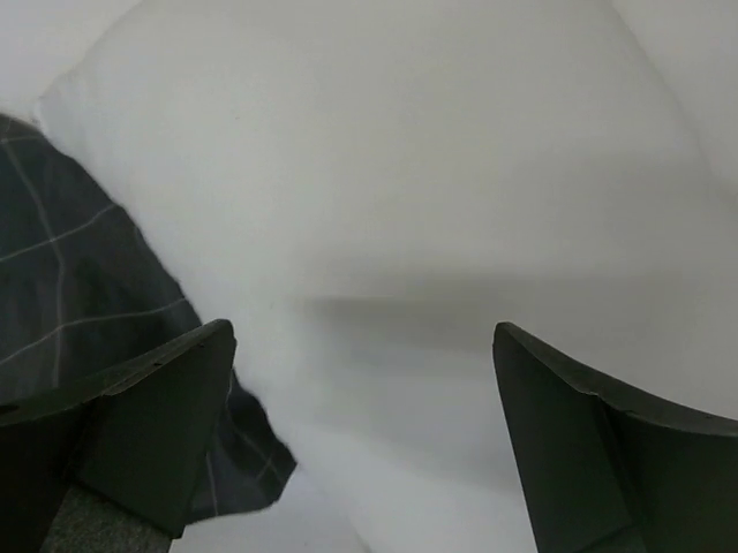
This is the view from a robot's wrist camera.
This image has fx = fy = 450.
Out of pixel column 676, row 192 and pixel column 509, row 383, the one further from the camera is pixel column 676, row 192.
The distance from pixel column 509, row 383 to pixel column 717, row 504 is 77 mm.
The real-world distance between pixel column 575, row 201 and pixel column 105, row 485 is approximately 228 mm.
The camera sees pixel column 717, row 504 at a depth of 55 mm.
The z-distance from the camera to pixel column 386, row 176 is 248 mm.
As the crow flies, pixel column 174, row 451 to pixel column 386, row 176 is 177 mm.
